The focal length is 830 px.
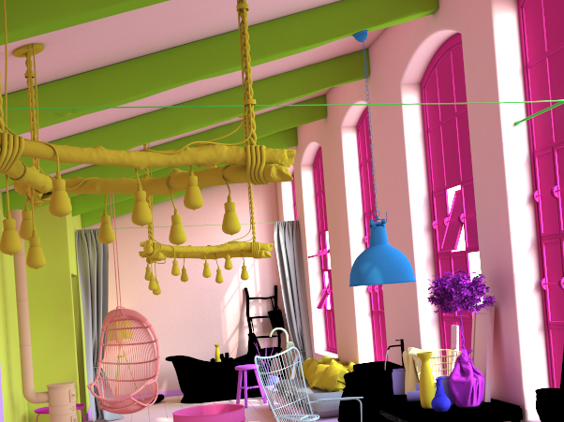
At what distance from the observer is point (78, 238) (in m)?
12.3

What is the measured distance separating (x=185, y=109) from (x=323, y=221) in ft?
14.1

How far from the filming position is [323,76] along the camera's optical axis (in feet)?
28.1

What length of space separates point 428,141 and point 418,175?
1.06ft

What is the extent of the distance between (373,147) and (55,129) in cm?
317

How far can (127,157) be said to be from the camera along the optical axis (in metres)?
4.11

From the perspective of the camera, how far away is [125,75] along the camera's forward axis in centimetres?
620

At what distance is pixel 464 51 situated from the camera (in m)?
6.21

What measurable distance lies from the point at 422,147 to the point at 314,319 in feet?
17.1

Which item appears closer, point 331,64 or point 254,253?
point 331,64

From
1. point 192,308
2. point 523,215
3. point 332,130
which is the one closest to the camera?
point 523,215

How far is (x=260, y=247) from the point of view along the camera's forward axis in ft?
32.4

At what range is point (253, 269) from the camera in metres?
14.5

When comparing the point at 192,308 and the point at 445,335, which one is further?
the point at 192,308

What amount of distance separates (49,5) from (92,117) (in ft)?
11.6

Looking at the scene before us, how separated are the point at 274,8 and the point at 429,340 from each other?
3.31 meters

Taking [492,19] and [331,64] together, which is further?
[331,64]

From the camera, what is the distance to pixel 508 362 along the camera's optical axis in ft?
18.7

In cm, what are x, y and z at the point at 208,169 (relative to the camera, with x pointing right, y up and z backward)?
(-40, 22, -461)

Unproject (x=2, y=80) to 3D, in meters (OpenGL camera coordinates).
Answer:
(-1.86, 0.87, -5.70)

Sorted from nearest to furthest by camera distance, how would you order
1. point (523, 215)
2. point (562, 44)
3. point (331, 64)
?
point (562, 44), point (523, 215), point (331, 64)

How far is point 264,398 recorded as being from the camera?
40.3 feet

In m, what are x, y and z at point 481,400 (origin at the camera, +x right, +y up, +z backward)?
(1.37, -1.30, -5.60)
